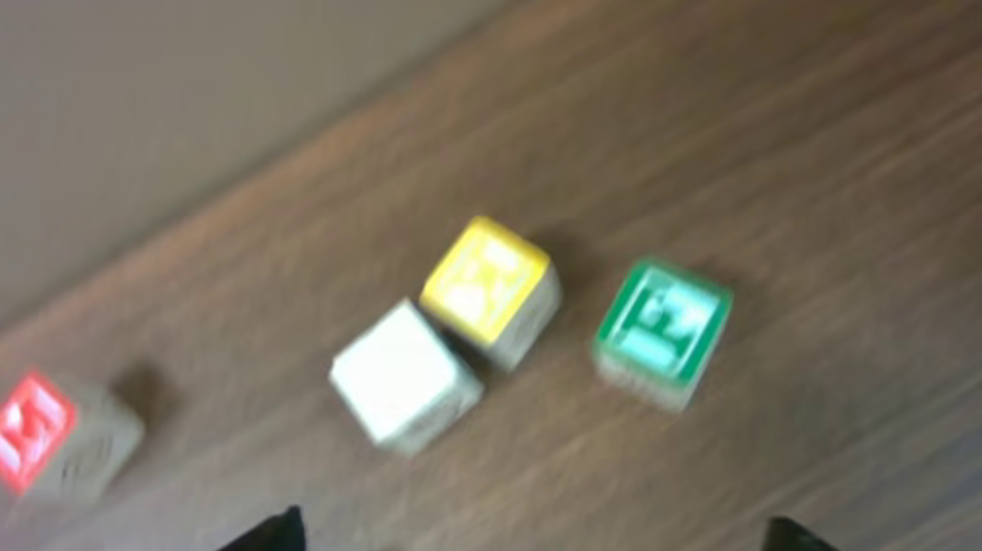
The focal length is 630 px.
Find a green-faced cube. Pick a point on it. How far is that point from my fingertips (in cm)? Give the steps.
Where the fingertips would meet: pixel (530, 548), depth ~ 9.5 cm
Green-faced cube: pixel (665, 320), depth ~ 17.9 cm
Ahead = object depth - fingertip depth = 17.9 - 9.5 = 8.4 cm
Right of the fingertips ~ 3.8 cm
Down from the fingertips ~ -3.4 cm
Straight-line distance = sqrt(ahead**2 + right**2 + down**2) = sqrt(8.4**2 + 3.8**2 + (-3.4)**2) = 9.8 cm
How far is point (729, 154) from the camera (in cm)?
22.6
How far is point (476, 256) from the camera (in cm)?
19.8
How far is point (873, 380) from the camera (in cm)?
19.1
